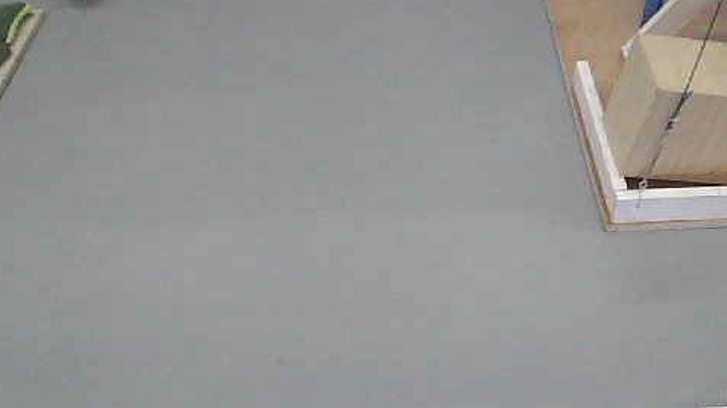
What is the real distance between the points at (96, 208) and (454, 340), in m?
0.98
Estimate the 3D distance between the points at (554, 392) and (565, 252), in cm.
37.0
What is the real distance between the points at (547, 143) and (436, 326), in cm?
67.1
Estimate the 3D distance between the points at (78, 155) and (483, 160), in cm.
106.9
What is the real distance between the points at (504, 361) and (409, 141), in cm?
73.2
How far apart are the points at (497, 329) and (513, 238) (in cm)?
27.1
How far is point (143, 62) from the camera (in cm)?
229.6
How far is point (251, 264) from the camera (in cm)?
169.0
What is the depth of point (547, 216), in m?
1.79
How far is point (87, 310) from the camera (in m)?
1.64
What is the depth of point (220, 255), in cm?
170.8
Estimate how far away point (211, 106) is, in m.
2.06
